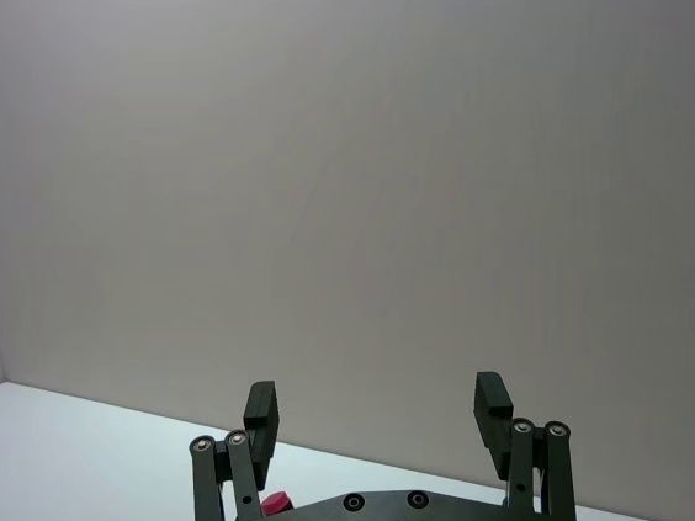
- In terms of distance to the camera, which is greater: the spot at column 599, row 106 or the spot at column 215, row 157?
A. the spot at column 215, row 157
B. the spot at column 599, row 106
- A. the spot at column 215, row 157
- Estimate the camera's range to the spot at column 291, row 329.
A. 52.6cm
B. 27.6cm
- A. 52.6cm
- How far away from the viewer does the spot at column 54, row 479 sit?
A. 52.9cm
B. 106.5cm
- A. 52.9cm
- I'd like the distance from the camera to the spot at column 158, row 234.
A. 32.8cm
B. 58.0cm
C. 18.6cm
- B. 58.0cm
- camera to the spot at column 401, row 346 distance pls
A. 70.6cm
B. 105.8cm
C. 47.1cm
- C. 47.1cm
